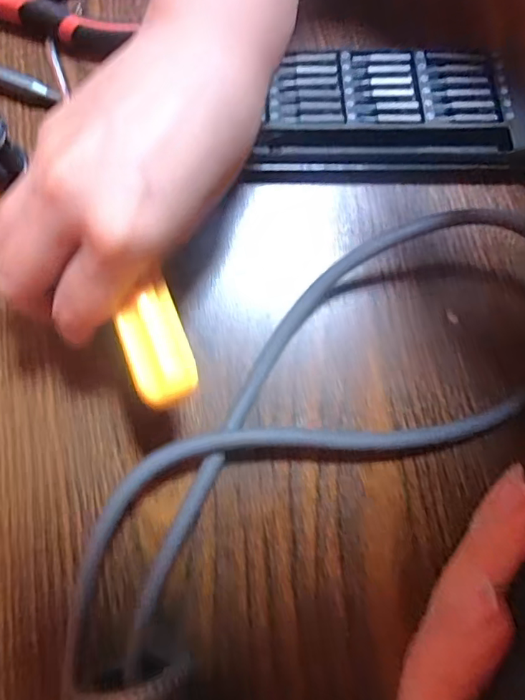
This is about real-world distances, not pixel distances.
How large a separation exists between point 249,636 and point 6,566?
0.09m

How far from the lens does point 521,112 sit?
233mm

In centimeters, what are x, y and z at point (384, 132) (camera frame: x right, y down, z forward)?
(5.4, -10.2, 22.8)

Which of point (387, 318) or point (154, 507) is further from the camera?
point (387, 318)

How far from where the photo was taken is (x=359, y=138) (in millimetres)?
227

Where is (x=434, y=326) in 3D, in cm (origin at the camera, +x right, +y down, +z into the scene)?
(6.9, -1.5, 23.1)

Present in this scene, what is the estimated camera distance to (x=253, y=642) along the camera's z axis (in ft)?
0.66

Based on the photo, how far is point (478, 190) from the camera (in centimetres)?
24.3

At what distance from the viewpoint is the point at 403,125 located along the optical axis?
22.9cm

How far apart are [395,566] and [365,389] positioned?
0.06 metres

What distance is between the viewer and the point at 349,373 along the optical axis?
0.22 m

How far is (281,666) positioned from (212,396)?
0.292 ft

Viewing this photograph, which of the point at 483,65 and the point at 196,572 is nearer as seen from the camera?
the point at 196,572

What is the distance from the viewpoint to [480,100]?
0.23 metres

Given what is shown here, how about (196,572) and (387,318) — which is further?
(387,318)

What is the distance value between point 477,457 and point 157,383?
4.98 inches

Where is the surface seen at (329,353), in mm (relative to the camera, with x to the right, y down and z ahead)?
(25, -3, 224)

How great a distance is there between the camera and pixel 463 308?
0.23 meters

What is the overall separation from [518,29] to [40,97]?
0.27 m

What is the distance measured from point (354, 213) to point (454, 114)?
0.06 meters

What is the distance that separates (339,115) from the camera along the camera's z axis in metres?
0.23
